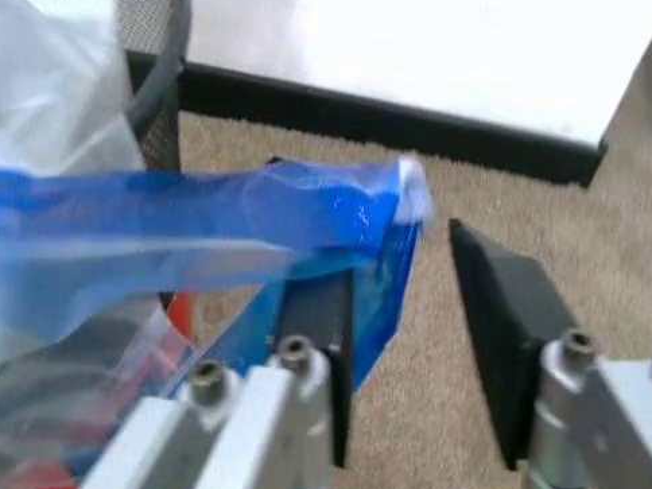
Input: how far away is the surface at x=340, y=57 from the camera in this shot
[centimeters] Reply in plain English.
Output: Relative to the camera, the surface at x=340, y=57 sits at a depth of 50.3 centimeters.
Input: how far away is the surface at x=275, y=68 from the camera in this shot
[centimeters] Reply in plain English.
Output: Relative to the camera, the surface at x=275, y=68 sits at a depth of 52.1 centimeters.
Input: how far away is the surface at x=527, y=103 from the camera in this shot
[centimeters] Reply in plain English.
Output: Relative to the camera, the surface at x=527, y=103 sits at a depth of 50.8 centimeters.
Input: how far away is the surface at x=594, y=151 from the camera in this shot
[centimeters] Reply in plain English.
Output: Relative to the camera, the surface at x=594, y=151 sits at a depth of 53.1 centimeters.
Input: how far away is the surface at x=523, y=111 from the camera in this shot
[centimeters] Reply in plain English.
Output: Relative to the camera, the surface at x=523, y=111 sits at a depth of 51.5 centimeters.
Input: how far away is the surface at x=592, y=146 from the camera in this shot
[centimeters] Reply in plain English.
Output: Relative to the camera, the surface at x=592, y=146 sits at a depth of 53.1 centimeters.
